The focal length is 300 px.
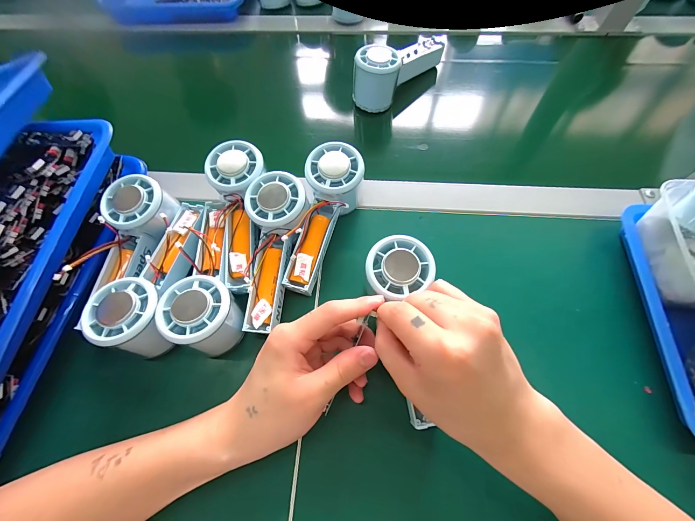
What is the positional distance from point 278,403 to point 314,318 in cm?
6.2

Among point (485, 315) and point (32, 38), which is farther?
point (32, 38)

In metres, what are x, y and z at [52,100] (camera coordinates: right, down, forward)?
(-0.840, -0.456, 0.851)

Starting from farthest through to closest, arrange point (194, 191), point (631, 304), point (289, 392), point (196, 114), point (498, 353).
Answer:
point (196, 114) → point (194, 191) → point (631, 304) → point (289, 392) → point (498, 353)

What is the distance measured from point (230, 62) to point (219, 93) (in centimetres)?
10.5

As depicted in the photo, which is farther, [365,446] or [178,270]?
[178,270]

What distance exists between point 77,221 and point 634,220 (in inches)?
21.15

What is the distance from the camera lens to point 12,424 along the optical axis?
243mm

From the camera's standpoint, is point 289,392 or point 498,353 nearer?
point 498,353

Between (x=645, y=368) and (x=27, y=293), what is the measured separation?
1.714 ft

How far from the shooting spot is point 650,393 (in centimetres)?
25.4

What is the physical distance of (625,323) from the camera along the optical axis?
278mm

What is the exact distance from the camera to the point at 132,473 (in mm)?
200

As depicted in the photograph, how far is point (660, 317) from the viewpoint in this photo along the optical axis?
0.26 meters

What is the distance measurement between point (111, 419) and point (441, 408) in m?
0.28

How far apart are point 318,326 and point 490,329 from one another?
0.11 m

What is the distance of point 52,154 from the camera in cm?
30.1

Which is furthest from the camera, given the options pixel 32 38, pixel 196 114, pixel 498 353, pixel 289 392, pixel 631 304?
pixel 196 114

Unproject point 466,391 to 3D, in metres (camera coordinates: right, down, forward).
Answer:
(0.066, 0.073, 0.166)

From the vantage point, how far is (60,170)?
28.5 cm

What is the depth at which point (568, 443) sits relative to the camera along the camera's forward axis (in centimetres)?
18.8

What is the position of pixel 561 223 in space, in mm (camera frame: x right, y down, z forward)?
(243, -42, 342)

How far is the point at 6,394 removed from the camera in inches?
9.80
